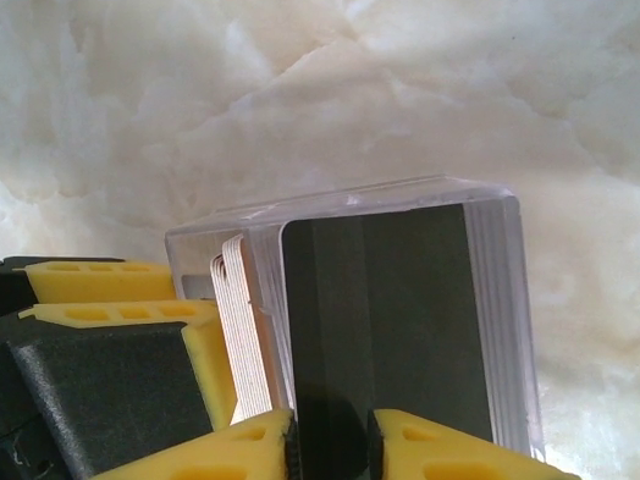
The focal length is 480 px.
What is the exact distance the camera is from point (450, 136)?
14.9 cm

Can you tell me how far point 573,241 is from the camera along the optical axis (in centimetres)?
13.9

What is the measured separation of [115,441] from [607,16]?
16.6 centimetres

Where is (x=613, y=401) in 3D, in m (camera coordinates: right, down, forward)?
(0.090, 0.049, 0.142)

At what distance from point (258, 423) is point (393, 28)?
123 mm

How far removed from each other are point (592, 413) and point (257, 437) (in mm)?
119

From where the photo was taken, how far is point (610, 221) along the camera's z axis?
5.29 inches

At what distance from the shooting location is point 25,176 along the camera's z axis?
233 millimetres

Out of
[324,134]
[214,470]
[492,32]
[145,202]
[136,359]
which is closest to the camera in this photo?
[214,470]

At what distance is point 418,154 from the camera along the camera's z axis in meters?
0.154

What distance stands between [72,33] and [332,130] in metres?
0.125

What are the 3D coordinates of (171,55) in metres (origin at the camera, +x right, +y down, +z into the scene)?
(-0.057, -0.070, 0.186)

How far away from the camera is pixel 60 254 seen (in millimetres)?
233

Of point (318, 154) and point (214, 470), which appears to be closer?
point (214, 470)

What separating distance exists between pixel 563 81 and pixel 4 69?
0.236 meters

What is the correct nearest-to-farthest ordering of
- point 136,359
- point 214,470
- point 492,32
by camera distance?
point 214,470 < point 136,359 < point 492,32

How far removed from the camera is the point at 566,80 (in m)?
0.133

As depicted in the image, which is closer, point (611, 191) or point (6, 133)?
point (611, 191)

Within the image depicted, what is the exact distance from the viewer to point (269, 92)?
17.1 cm

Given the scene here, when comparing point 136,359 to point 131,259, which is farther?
point 131,259

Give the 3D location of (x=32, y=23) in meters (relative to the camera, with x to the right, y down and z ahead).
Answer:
(-0.125, -0.094, 0.213)

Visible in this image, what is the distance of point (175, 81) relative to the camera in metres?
0.187
